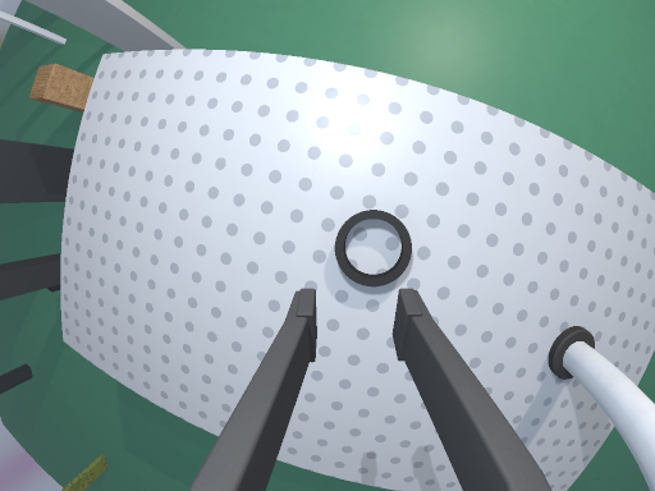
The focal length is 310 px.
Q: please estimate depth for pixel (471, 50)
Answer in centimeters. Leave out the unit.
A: 108.6
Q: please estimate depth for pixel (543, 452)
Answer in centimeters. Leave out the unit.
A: 40.6
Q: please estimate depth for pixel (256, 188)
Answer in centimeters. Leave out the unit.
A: 42.9
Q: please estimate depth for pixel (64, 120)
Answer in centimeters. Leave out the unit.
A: 145.1
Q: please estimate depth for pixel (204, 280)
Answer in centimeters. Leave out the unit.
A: 45.8
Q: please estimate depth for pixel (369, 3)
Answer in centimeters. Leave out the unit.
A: 112.4
